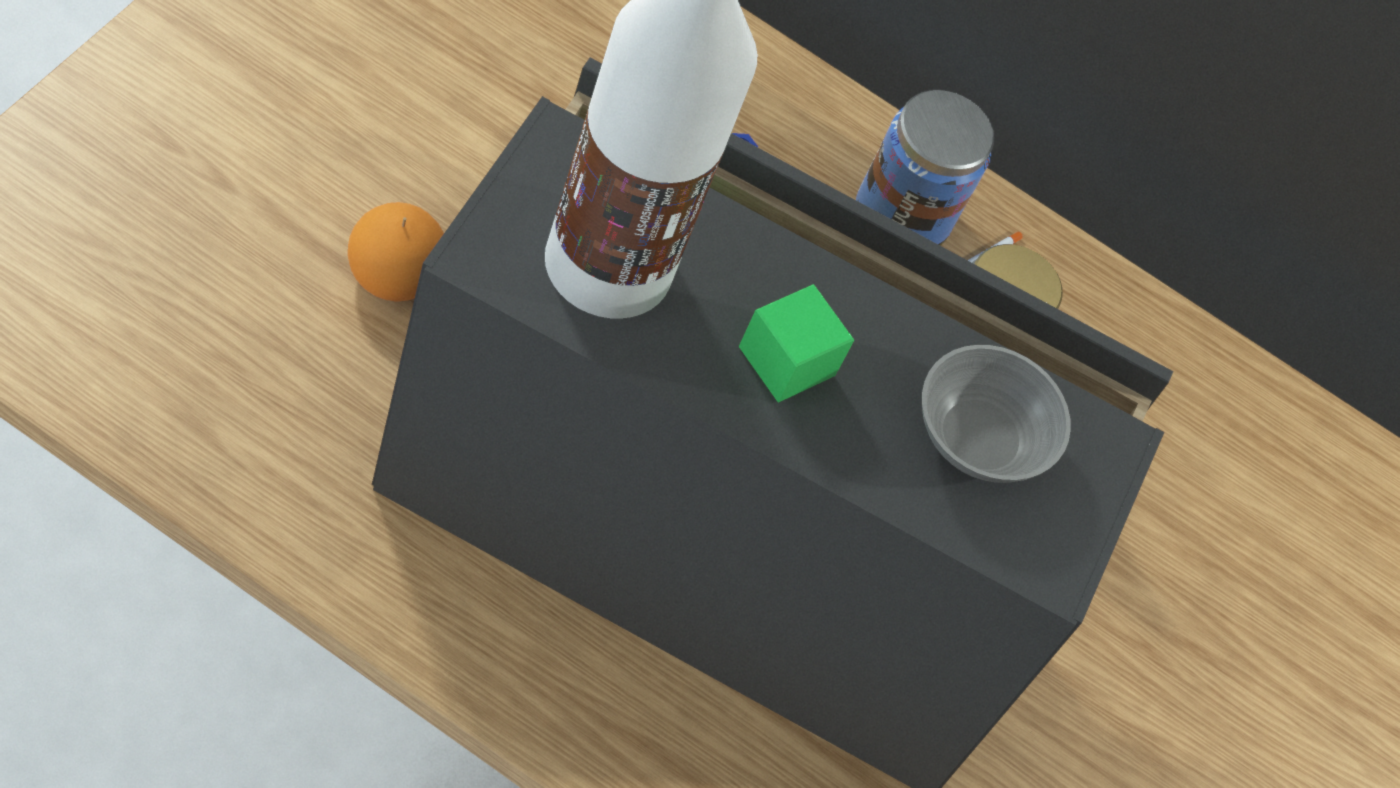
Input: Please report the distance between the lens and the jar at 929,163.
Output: about 6.3ft
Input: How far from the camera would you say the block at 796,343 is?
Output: about 5.0ft
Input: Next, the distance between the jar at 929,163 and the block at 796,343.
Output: about 1.5ft
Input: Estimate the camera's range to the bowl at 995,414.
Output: about 5.2ft
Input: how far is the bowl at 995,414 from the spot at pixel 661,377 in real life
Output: about 0.8ft
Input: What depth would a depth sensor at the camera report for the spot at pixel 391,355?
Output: about 6.1ft
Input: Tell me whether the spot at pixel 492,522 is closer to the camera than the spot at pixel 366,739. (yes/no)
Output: yes
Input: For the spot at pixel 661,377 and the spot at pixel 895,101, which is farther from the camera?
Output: the spot at pixel 895,101
